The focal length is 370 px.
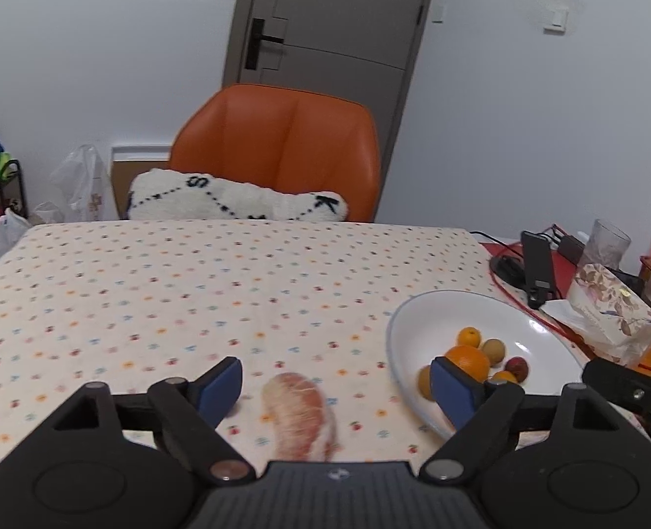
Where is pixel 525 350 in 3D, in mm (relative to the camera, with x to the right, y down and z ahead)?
(207, 88, 331)

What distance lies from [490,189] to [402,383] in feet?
3.696

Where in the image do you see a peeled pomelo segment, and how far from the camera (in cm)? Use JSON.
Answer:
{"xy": [300, 415], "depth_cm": 23.2}

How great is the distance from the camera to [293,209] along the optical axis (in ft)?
2.357

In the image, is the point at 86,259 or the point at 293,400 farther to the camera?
the point at 86,259

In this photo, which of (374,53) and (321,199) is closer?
(321,199)

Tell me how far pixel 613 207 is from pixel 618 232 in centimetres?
36.6

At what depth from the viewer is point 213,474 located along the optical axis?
58 millimetres

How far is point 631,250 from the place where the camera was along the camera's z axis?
26.40 inches

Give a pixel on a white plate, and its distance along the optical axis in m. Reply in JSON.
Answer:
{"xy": [440, 311], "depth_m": 0.348}

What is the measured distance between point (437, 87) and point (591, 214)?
936mm

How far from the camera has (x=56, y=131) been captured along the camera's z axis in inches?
49.59

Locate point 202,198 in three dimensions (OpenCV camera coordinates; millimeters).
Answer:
(-248, -133, 702)

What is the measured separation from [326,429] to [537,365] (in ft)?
0.763

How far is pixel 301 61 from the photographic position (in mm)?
1458

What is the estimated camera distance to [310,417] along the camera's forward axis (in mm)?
230

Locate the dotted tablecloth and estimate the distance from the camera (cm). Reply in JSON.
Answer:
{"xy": [145, 292], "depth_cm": 33.4}

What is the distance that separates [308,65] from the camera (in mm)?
1479

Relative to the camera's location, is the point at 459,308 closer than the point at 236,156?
Yes

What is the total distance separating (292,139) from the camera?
2.604 ft
